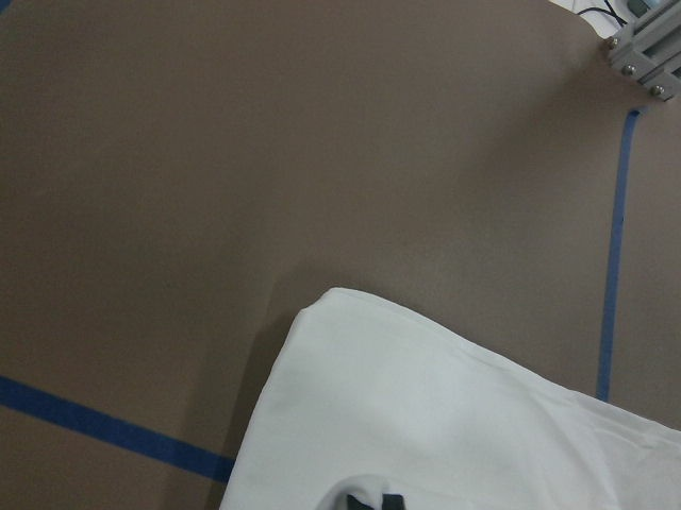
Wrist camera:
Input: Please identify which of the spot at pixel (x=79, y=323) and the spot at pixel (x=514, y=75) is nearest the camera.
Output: spot at pixel (x=79, y=323)
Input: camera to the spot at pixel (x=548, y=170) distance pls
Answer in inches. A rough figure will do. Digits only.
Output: 14
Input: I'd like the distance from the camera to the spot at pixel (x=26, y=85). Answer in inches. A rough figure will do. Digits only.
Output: 9
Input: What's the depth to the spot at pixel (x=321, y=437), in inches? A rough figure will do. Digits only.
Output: 9
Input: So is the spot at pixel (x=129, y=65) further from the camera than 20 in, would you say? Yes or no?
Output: No.
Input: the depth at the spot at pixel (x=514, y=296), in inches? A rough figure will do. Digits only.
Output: 12
